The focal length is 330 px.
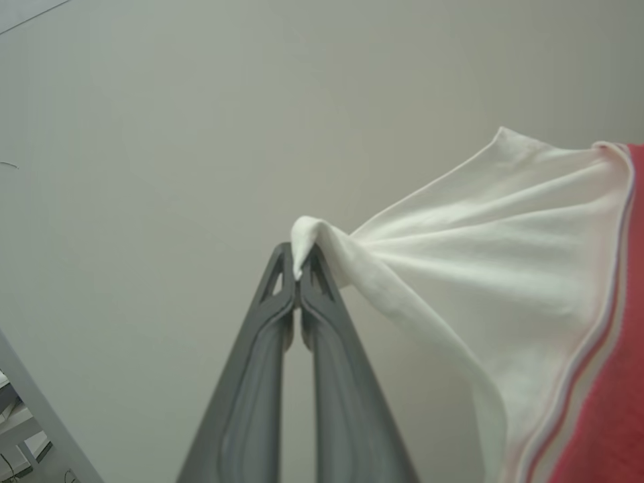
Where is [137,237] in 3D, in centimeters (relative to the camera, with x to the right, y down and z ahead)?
(-22.6, -0.5, 37.7)

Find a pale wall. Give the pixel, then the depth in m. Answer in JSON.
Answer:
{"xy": [155, 135], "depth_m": 0.362}

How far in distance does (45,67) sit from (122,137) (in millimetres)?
118

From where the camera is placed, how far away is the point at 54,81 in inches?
12.99

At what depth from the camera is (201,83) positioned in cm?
36.1

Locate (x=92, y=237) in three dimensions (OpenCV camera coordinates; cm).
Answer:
(-27.8, -0.4, 36.4)

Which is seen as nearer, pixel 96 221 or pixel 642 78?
pixel 96 221

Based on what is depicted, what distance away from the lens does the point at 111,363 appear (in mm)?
402

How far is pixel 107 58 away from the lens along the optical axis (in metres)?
0.338

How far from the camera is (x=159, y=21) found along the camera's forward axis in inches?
13.54

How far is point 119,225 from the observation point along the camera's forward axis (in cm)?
36.9

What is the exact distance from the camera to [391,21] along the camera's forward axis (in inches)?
15.55

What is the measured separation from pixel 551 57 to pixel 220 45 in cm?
42.3

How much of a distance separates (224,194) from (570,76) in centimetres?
48.0

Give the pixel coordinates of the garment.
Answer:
(498,227)

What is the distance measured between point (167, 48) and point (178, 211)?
0.190 metres

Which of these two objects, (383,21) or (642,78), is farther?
(642,78)

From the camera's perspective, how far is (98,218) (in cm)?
36.2

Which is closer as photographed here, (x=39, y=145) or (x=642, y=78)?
(x=39, y=145)
